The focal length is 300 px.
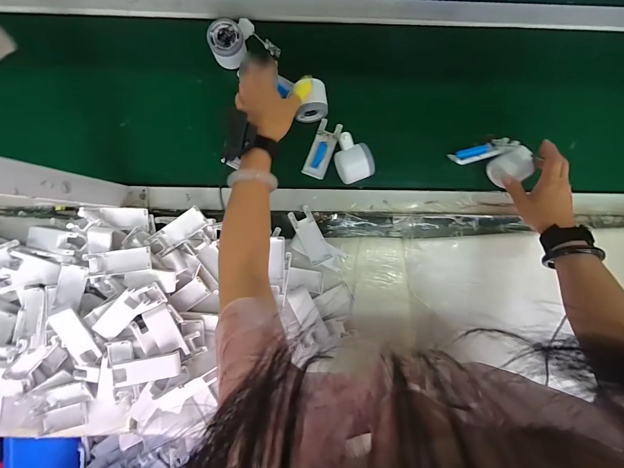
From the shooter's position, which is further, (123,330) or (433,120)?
(433,120)

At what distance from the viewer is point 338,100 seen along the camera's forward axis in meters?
0.763

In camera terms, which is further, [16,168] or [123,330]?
[123,330]

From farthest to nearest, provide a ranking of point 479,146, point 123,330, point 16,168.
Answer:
point 479,146, point 123,330, point 16,168

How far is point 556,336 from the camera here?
530 millimetres

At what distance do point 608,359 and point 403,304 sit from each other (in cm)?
27.3

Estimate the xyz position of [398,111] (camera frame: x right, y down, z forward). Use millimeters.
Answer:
(203, -288, 694)

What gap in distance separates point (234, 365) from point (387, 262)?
1.116ft

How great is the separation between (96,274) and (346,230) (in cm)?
42.7

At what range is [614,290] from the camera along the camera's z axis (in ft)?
1.309

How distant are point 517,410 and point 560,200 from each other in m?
0.323

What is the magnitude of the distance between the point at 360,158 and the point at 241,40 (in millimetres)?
279

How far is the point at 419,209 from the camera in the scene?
542 mm

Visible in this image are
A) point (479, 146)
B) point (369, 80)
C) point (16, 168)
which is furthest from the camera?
point (369, 80)

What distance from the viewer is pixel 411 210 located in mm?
543

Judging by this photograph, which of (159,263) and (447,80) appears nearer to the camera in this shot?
(159,263)

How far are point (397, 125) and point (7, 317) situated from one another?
843 mm

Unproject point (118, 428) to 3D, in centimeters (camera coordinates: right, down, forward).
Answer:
(-35.0, 35.2, 53.0)

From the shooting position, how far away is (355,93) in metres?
0.740

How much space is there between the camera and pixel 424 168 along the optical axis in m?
0.675

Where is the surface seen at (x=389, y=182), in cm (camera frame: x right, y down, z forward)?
(19.6, -13.0, 74.9)

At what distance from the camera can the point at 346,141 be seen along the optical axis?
495 millimetres

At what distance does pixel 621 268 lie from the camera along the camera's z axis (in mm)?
602
